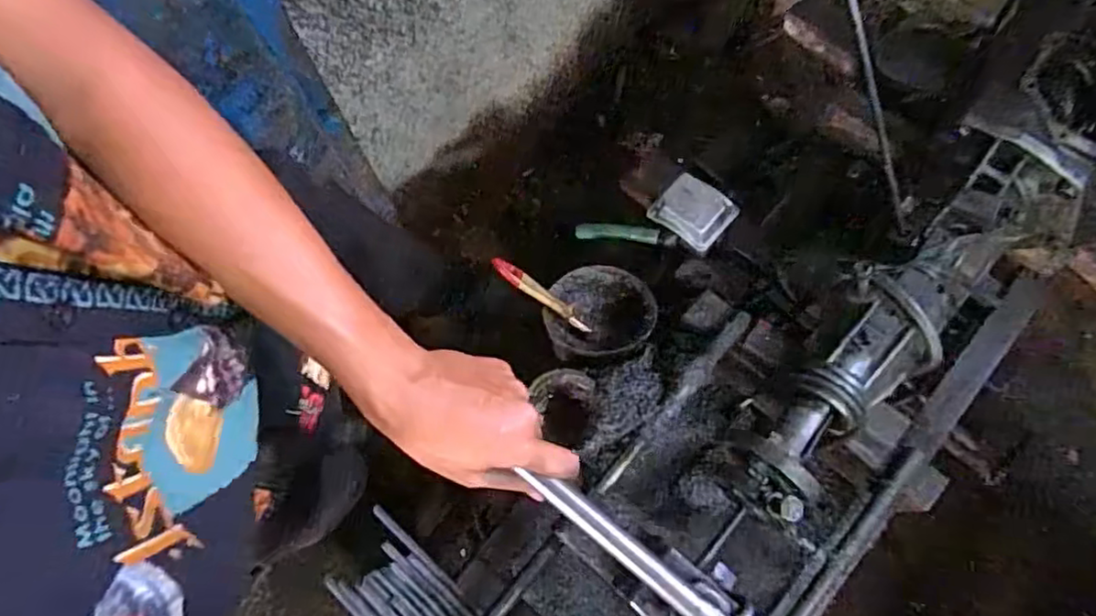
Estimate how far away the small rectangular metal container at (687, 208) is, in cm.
76.8
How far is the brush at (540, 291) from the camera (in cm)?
75.1
